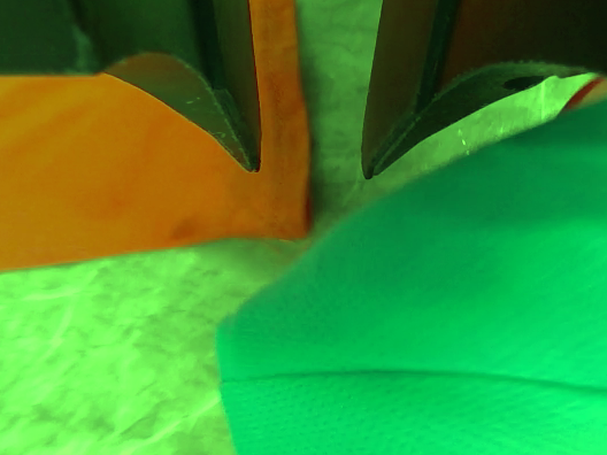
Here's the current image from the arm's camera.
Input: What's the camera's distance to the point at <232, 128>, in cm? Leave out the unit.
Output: 10.1
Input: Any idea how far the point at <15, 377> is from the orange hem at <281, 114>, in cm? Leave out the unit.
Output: 16.2
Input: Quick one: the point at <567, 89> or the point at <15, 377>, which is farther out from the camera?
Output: point at <15, 377>
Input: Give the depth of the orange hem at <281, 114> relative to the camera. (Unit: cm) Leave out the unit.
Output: 18.1
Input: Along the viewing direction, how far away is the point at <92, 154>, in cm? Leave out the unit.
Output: 19.6
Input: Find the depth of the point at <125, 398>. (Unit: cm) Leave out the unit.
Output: 17.9
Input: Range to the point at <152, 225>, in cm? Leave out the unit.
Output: 18.8
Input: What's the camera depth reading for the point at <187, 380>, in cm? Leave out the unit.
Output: 17.4
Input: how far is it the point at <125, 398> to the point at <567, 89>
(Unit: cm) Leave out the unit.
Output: 20.3
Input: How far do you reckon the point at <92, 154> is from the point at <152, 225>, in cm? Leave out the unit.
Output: 4.4
